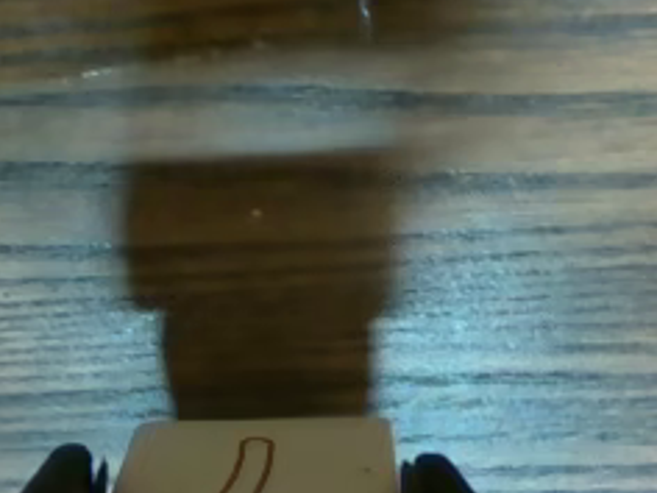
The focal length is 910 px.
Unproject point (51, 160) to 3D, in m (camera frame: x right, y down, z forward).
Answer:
(-0.031, -0.010, 0.099)

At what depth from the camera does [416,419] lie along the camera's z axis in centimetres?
12.1

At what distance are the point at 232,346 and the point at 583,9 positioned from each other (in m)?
0.06

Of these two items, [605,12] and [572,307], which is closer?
[605,12]

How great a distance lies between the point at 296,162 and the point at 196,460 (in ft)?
0.11

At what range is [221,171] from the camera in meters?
0.10

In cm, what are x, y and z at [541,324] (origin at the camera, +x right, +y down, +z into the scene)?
(2.6, 0.9, 11.3)

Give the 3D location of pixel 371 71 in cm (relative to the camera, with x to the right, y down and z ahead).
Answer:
(0.4, -1.8, 9.4)

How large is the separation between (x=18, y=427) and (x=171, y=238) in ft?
0.12

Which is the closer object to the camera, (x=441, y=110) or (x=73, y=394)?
(x=441, y=110)

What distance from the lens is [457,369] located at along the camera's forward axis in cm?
11.6

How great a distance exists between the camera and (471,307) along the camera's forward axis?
0.11 meters

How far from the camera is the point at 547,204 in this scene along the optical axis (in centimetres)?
10.3

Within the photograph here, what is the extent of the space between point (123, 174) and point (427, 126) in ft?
0.11

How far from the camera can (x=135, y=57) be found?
93 mm

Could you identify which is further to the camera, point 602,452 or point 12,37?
point 602,452

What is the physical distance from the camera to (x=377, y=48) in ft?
0.30

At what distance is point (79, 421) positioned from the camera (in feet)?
0.40

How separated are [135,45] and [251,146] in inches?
0.66

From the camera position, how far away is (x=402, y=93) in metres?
0.10
